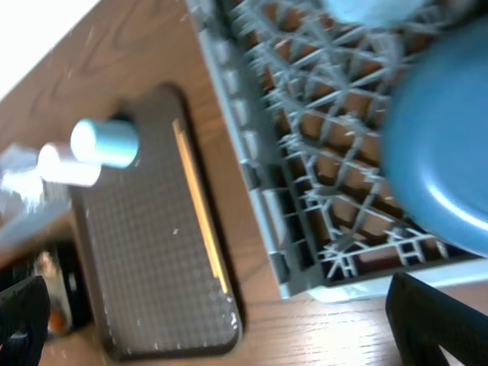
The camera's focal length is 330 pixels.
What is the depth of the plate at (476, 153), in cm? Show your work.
Real size ≈ 16.9 cm
Edges: (464, 26), (464, 249)
Size in pixels = 249 - 26 = 223 px
Depth = focal length * real size / size in pixels = 330 * 16.9 / 223 = 25.0 cm
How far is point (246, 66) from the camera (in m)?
0.417
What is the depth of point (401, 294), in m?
0.088
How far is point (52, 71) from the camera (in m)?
0.703
